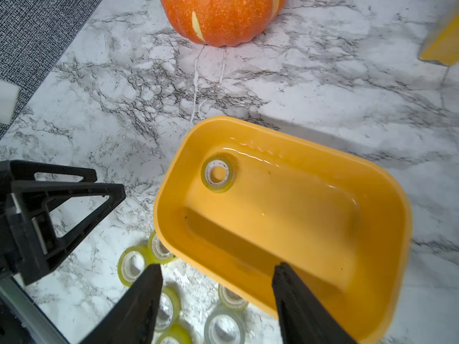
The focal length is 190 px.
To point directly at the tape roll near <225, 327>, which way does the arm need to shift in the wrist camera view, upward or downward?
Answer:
Go down.
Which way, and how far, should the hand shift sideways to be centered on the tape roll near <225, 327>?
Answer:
That's 0.7 centimeters to the right.
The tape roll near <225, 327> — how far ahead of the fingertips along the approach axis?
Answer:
6.8 centimeters forward.
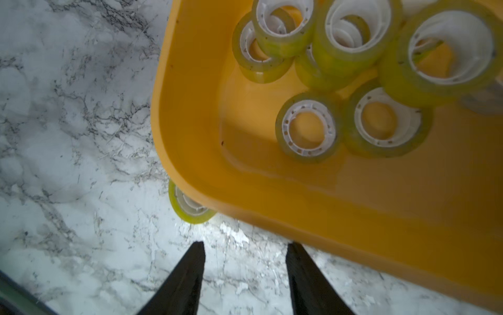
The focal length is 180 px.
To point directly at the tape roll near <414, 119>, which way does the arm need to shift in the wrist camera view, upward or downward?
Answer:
Go up.
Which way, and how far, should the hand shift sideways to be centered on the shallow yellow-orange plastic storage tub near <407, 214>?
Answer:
That's 11.2 centimeters to the right.
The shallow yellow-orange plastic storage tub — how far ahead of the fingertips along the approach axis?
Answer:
3.0 centimeters forward.
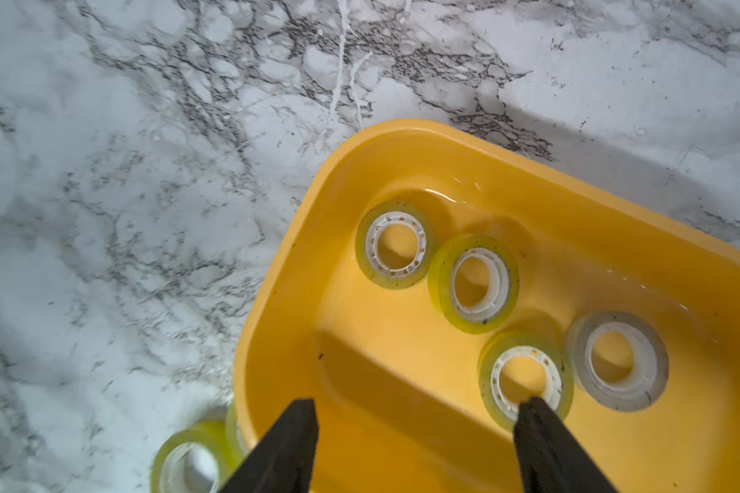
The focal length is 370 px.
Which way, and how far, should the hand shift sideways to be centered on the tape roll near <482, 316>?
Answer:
That's 3.3 centimeters to the right.
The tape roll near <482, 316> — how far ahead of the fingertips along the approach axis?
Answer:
9.4 centimeters forward.
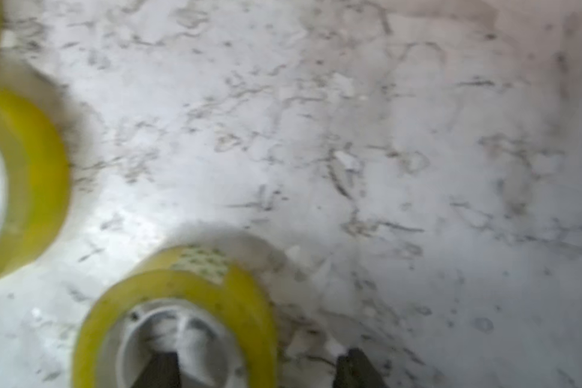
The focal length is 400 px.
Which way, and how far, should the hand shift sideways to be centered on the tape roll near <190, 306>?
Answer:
That's 1.7 centimeters to the left.
